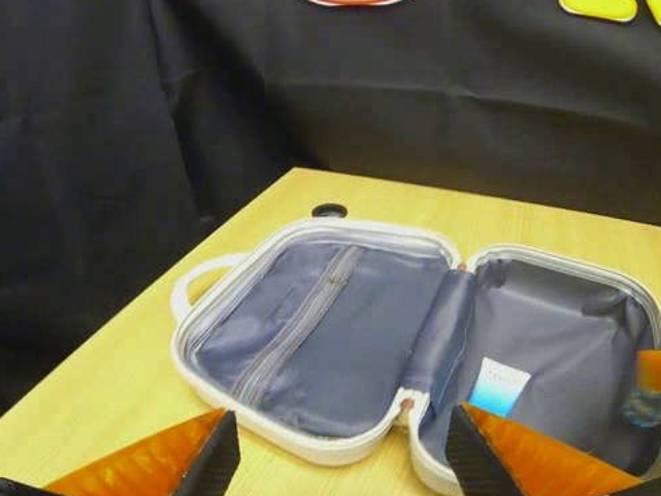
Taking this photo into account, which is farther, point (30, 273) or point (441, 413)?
point (30, 273)

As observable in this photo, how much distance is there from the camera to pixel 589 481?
0.081 meters

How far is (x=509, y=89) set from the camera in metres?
0.531

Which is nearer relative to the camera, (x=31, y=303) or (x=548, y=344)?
(x=548, y=344)

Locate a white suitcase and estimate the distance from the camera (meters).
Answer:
[351,445], 0.268 meters

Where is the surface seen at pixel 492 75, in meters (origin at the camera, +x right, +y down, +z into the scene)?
(0.230, -0.278, 0.530)

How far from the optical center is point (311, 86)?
0.650 metres

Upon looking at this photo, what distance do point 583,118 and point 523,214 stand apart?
192 millimetres

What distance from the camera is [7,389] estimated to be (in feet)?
2.532

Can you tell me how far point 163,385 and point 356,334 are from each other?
19.1 cm

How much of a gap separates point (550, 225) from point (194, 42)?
70.4cm

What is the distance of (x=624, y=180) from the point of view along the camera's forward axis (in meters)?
0.534

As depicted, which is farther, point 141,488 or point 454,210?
point 454,210

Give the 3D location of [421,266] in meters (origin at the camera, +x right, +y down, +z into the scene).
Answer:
(0.093, 0.022, 0.430)

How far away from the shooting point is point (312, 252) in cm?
45.5

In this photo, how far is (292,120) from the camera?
0.704 meters

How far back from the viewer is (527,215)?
0.600 m

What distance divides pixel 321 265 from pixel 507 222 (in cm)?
31.5
